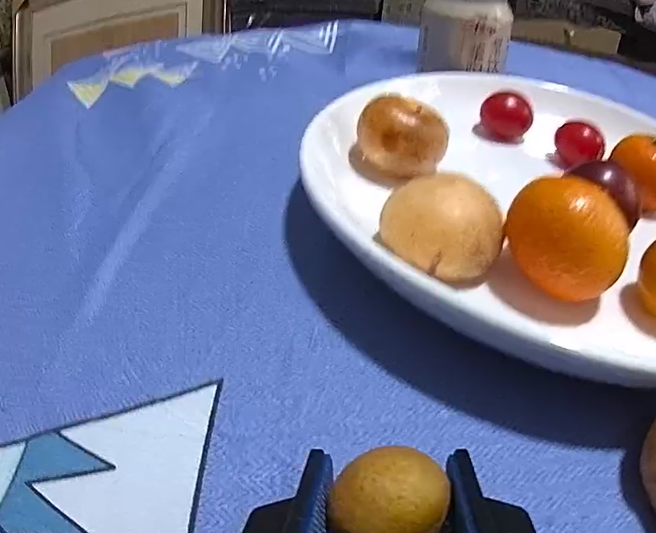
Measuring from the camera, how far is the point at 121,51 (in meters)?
0.476

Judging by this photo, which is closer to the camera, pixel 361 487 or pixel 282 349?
pixel 361 487

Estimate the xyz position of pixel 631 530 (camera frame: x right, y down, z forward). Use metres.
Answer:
(0.088, 0.075, 0.108)

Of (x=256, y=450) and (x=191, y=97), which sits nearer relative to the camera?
(x=256, y=450)

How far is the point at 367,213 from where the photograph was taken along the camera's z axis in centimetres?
21.0

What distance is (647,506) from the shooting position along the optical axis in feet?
0.371

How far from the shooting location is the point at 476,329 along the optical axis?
13.3cm

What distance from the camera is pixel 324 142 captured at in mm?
223

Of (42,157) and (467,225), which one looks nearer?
(467,225)

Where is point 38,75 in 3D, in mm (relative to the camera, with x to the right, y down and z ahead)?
(-810, -558, 1132)

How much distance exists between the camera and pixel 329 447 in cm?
13.8

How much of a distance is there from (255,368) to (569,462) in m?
0.107

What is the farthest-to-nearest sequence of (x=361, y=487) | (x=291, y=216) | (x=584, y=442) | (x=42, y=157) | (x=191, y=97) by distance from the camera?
(x=191, y=97), (x=42, y=157), (x=291, y=216), (x=584, y=442), (x=361, y=487)

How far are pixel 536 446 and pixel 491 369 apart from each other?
32mm

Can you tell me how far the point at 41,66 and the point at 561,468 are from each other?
1465 mm

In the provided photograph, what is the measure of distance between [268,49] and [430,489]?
43.5cm

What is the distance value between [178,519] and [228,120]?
0.852 ft

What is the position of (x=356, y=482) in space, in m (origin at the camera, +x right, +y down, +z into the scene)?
(0.006, 0.046, 0.099)

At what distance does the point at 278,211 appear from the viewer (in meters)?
0.231

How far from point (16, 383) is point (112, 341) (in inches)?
1.73

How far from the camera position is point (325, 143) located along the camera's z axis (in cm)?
22.2

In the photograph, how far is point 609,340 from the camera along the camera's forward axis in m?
0.157

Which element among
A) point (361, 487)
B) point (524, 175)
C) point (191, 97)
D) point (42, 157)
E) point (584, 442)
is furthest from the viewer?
point (191, 97)
